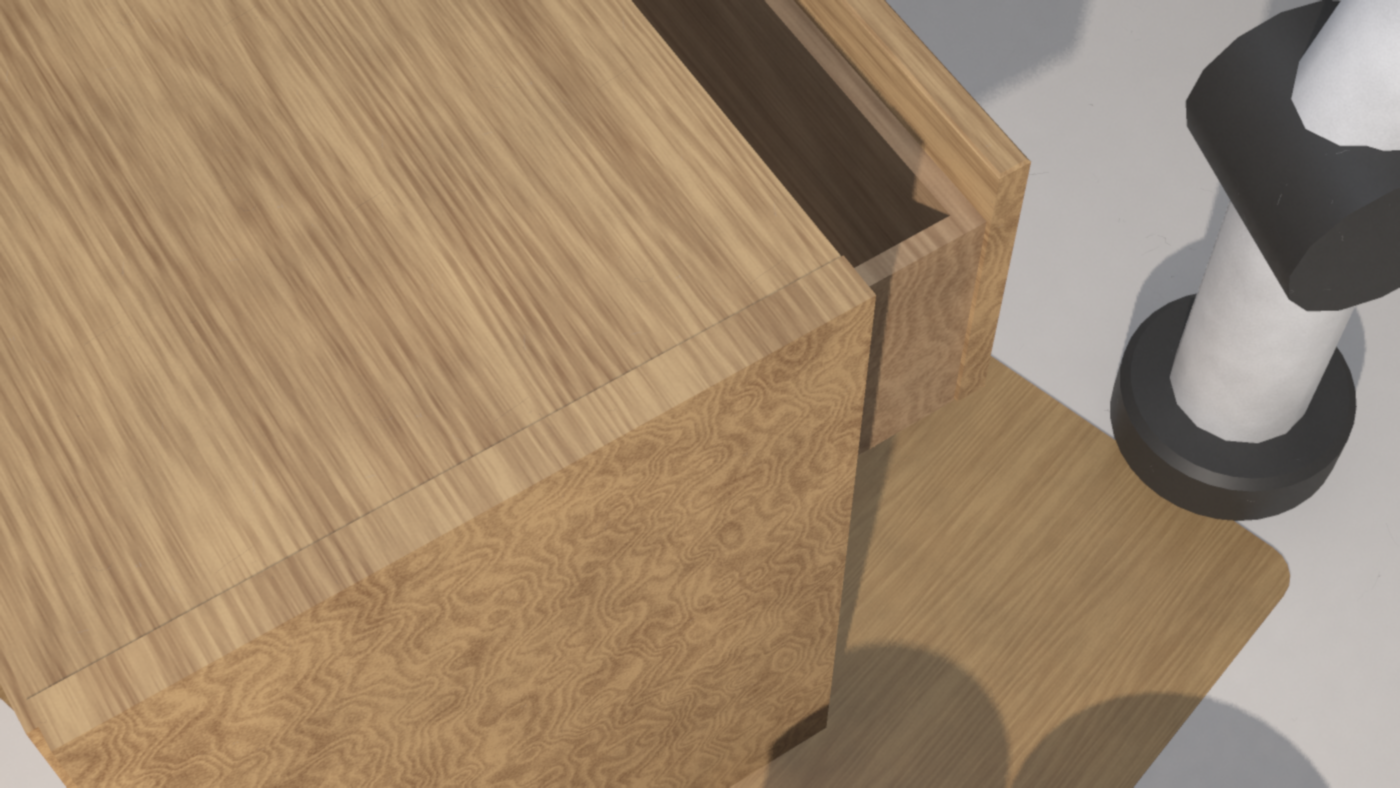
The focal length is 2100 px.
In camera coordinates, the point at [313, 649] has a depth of 56 cm.
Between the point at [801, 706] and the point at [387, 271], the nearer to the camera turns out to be the point at [387, 271].
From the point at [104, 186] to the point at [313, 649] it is 15 cm.
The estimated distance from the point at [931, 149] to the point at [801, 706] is 26 cm.
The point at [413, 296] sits 59 cm from the camera.
